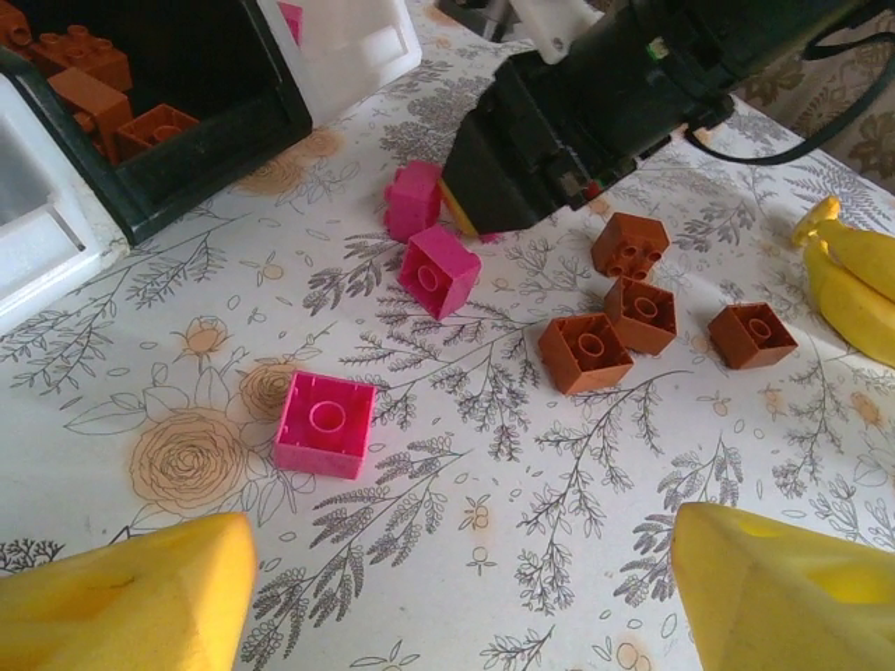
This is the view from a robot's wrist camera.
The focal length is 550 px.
Q1. From the camera's view, which way, right or left, would the orange-brown brick located at 632,241 need to slide to meet the gripper?
1: left 2: right
A1. 1

Q2. Listing them right to left as the camera sees them, which should I name first, the orange-brown brick located at 632,241 or the pink lego located at 327,413?
1: the pink lego 2: the orange-brown brick
A2. 2

Q3. Coming at the pink lego located at 327,413 from the side opposite the gripper: is that from the left or right in the image?
1: left 2: right
A3. 1

Q4. If you swept your eyes down from the top edge of the picture, which of the orange-brown brick located at 632,241 or the pink lego located at 327,413 would you come to first?
1: the pink lego 2: the orange-brown brick
A4. 2

